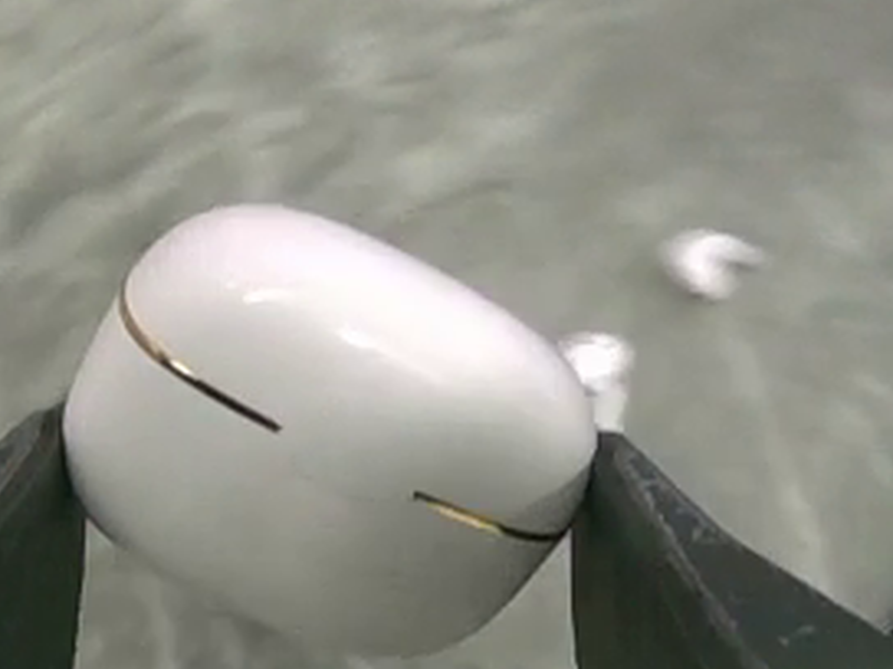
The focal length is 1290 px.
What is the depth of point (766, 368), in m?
0.364
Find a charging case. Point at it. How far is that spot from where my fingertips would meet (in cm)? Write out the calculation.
Where the fingertips would meet: pixel (345, 453), depth: about 14.9 cm
Charging case: pixel (329, 424), depth: about 12.6 cm
Forward = object depth - fingertip depth = 12.6 - 14.9 = -2.3 cm
Right of the fingertips: about -0.1 cm
Down from the fingertips: about -0.6 cm
Total distance = sqrt(forward^2 + right^2 + down^2) = sqrt((-2.3)^2 + (-0.1)^2 + (-0.6)^2) = 2.4 cm
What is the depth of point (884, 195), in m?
0.407
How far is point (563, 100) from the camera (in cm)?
37.2
